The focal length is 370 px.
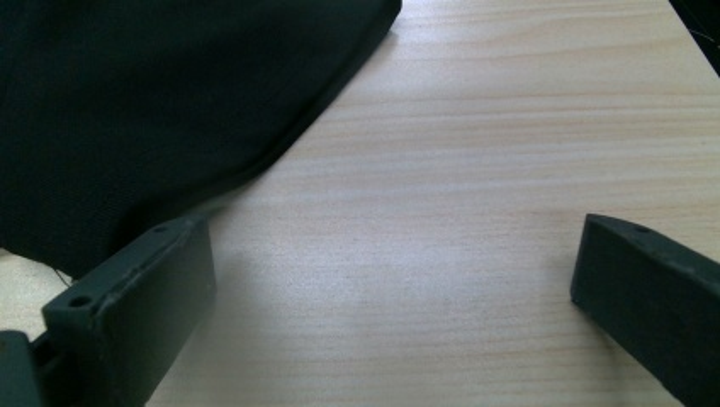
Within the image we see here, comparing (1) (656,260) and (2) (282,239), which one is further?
(2) (282,239)

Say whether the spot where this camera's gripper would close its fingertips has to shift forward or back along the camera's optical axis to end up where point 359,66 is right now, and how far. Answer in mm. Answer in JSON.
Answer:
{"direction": "forward", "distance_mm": 22}

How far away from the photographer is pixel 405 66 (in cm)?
13.4

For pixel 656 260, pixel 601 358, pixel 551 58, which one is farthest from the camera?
pixel 551 58

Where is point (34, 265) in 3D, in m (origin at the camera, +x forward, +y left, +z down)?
(0.100, 0.089, 0.017)

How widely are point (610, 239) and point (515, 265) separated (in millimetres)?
30

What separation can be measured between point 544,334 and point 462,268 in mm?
25

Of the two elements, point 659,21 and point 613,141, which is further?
point 659,21

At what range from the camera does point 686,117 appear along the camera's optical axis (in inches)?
4.88

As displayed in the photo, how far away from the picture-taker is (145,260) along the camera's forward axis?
6.4 cm

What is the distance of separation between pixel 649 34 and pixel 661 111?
0.039 m

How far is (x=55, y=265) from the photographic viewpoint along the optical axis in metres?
0.099

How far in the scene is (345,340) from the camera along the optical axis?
9.2cm

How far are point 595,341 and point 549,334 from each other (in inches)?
0.45

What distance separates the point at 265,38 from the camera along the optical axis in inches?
5.19

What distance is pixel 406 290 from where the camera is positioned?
0.098 m

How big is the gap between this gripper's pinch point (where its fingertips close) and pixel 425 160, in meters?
0.024

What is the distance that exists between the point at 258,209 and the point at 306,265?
23mm

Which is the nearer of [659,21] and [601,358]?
[601,358]

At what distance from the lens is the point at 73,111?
119mm

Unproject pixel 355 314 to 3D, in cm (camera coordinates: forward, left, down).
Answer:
(9.5, 0.1, 2.9)

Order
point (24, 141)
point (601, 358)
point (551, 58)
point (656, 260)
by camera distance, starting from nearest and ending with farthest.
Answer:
point (656, 260) < point (601, 358) < point (24, 141) < point (551, 58)

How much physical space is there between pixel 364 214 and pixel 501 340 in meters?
0.049

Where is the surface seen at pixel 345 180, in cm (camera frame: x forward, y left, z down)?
(11.3, 0.4, -0.7)

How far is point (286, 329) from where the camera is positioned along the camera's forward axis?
0.093 metres

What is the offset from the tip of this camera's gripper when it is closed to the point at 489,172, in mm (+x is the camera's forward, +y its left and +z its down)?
(2, -32, -16)

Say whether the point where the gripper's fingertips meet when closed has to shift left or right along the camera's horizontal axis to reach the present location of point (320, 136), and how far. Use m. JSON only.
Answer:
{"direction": "left", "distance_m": 0.022}
